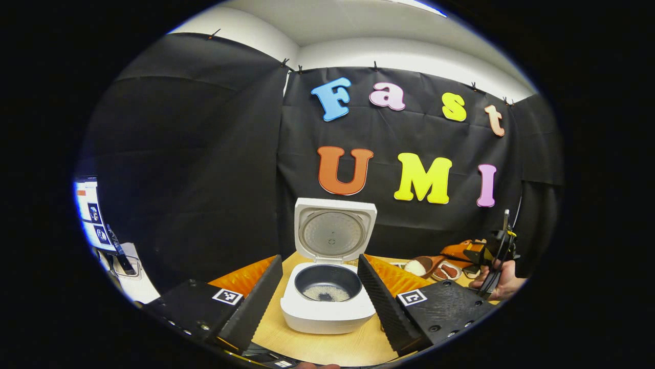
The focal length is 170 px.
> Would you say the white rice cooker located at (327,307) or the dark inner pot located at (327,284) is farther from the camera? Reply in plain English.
Between the white rice cooker located at (327,307) and the dark inner pot located at (327,284), the greater distance from the camera belongs to the dark inner pot.
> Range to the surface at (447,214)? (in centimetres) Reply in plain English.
The surface at (447,214) lies at roughly 72.1 cm from the camera.
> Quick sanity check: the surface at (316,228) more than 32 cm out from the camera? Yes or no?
Yes
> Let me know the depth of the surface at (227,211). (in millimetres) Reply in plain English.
The distance between the lens and the surface at (227,211) is 672 mm.
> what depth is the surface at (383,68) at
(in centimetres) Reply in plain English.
The range from the camera to the surface at (383,68) is 75.2 cm.
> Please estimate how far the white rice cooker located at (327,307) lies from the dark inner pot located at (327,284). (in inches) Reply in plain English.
The straight-line distance between the white rice cooker located at (327,307) and the dark inner pot located at (327,284) is 8.9 in.
